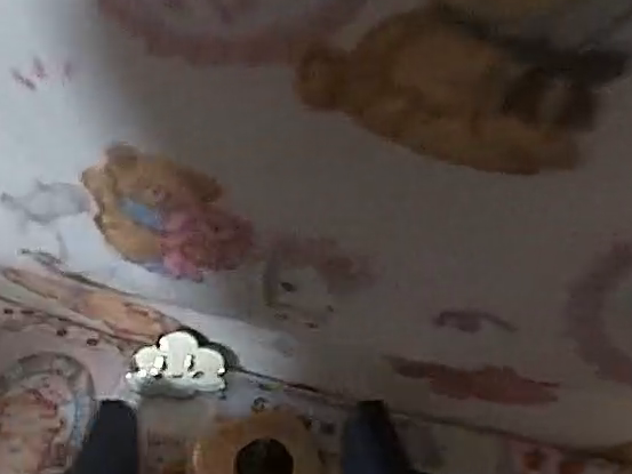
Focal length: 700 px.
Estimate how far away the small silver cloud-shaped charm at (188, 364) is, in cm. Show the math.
True span ≈ 1.9 cm
Opposite edges: (130, 364), (229, 364)
Apparent span = 229 − 130 = 99 px
Depth = focal length × true span / apparent span = 700 × 1.9 / 99 = 13.4 cm
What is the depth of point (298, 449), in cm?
12.8
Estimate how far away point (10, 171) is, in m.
0.095
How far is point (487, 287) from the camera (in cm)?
8.3
